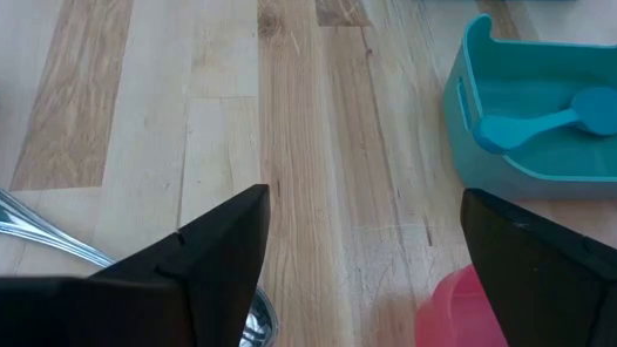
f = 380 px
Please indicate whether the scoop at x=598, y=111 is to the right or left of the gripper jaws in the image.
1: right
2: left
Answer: 1
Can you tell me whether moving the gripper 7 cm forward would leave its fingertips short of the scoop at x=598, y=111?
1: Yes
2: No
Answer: 1
